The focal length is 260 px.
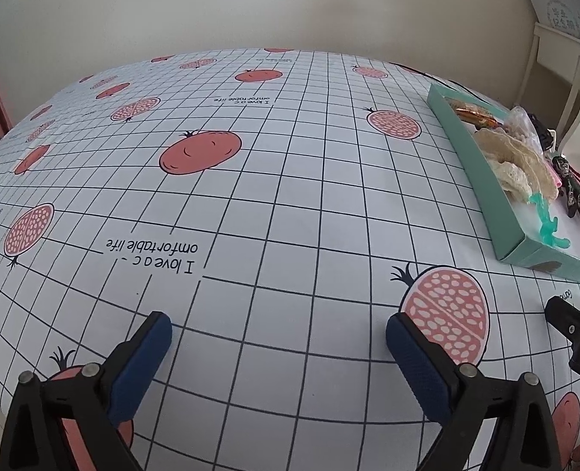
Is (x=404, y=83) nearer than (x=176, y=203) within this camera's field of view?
No

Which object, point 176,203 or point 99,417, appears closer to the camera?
point 99,417

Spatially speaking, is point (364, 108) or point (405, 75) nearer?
point (364, 108)

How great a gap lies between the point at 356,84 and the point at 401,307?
0.34m

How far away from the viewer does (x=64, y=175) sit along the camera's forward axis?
0.19m

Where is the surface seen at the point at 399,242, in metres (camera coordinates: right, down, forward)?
(0.067, 0.004, 0.151)

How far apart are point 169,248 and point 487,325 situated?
0.629 ft

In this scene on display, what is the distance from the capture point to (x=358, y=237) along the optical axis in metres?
0.15

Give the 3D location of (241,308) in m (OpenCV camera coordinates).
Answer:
(-0.023, 0.035, 0.120)

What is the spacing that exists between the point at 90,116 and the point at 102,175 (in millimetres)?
211

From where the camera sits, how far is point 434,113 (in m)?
0.29

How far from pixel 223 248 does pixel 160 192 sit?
0.07m

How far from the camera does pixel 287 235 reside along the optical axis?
0.15m

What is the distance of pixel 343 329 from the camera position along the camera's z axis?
11.5cm

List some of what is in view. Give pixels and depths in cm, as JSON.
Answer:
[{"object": "tray", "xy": [488, 186], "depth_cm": 16.3}]

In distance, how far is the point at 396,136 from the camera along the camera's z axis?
23.6cm

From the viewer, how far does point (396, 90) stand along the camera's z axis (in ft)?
1.11

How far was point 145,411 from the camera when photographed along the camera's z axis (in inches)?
3.19
